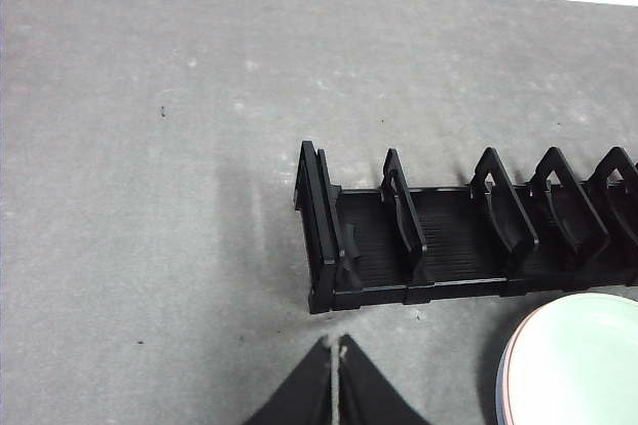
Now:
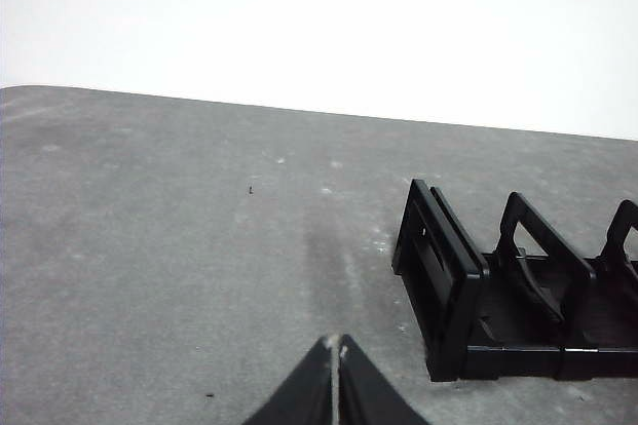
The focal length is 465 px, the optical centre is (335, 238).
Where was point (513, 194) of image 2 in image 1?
[390, 150]
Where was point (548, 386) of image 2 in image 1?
[396, 310]
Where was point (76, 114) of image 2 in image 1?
out of view
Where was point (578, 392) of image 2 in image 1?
[418, 313]
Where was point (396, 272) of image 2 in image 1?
[295, 208]
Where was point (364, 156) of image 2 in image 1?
[281, 50]
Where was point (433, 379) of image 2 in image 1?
[311, 312]
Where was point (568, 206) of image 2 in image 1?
[469, 109]
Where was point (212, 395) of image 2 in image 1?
[142, 342]
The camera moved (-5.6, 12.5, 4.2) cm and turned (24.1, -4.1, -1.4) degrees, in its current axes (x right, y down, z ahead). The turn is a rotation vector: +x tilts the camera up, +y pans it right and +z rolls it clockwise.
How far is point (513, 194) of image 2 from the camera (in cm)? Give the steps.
Match in image 1: (390, 150)
Lens distortion: small
Without the rotation = (390, 150) rotated by (-24.1, 4.1, 1.4) degrees = (425, 351)
Shift in y = 351 - 194 = 157 px
Pixels from centre = 351 - 238 = 113 px
Depth = (focal length × move down - pixels from centre × move ahead) / shift = (465 × 12.5 - 113 × 4.2) / 157 = (5812.5 - 474.6) / 157 = 5337.9 / 157 = 34.0 cm
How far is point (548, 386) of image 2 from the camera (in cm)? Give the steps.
Match in image 1: (396, 310)
Lens distortion: small
Without the rotation = (396, 310) rotated by (-24.1, 4.1, 1.4) degrees = (440, 544)
Shift in y = 544 - 386 = 158 px
Pixels from centre = 544 - 238 = 306 px
Depth = (focal length × move down - pixels from centre × move ahead) / shift = (465 × 12.5 - 306 × 4.2) / 158 = (5812.5 - 1285.2) / 158 = 4527.3 / 158 = 28.7 cm
